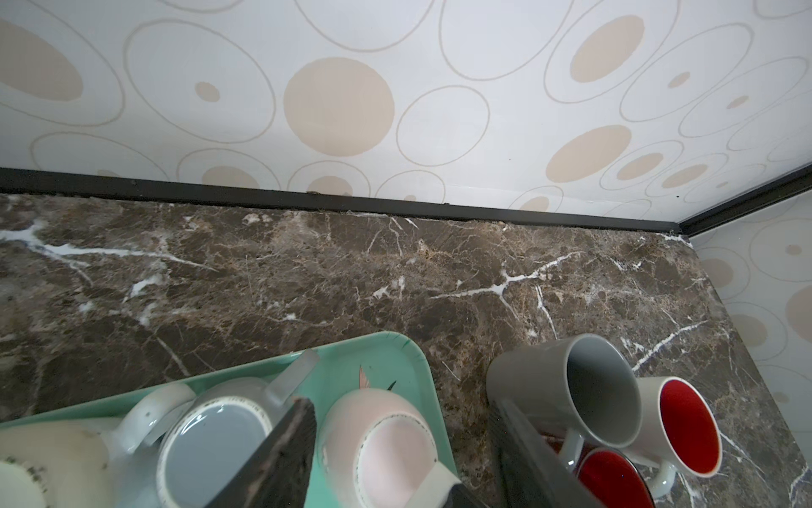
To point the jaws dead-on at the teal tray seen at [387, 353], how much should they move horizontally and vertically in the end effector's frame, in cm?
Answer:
Left by 1.3 cm / down by 13.0 cm.
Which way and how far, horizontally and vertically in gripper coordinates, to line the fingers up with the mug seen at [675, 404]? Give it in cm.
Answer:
Right by 31.7 cm / down by 20.3 cm.
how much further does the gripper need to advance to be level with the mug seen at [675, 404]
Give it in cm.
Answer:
15.4 cm.
